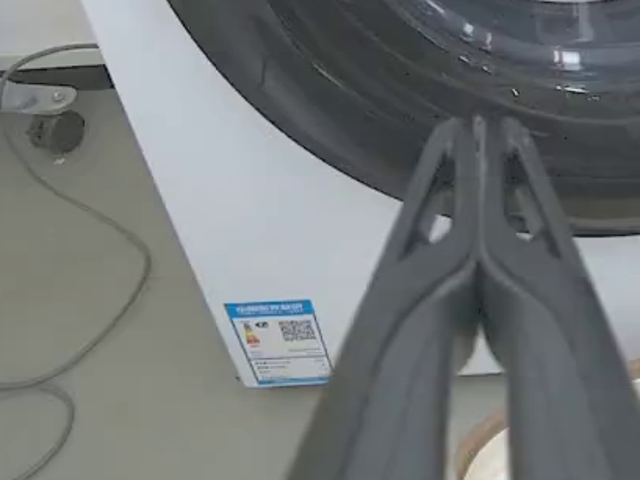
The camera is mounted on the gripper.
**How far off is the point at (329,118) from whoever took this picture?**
~17.5 inches

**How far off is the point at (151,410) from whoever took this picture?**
~30.1 inches

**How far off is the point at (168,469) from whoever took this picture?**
~28.2 inches

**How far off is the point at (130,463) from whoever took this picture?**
~28.8 inches

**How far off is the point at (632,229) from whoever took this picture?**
~18.0 inches

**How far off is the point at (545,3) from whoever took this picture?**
~17.2 inches

